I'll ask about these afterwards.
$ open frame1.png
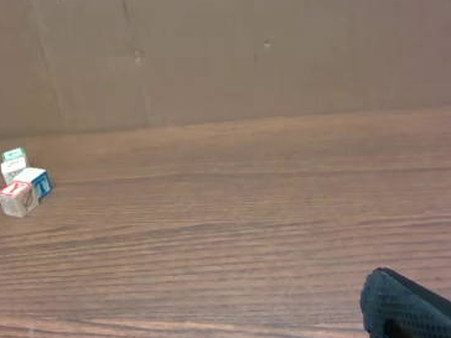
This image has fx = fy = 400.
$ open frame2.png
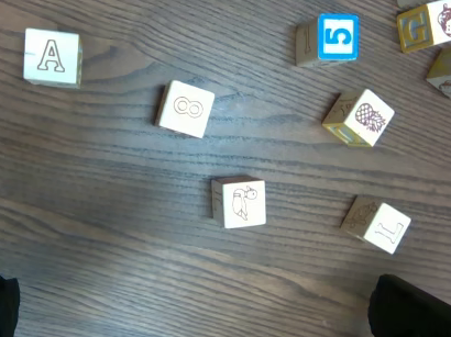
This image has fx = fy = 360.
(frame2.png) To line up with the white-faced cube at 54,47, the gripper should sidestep left.
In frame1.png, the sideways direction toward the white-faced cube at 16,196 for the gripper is left.
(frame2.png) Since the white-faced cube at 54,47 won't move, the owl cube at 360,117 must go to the left in the image to meet it.
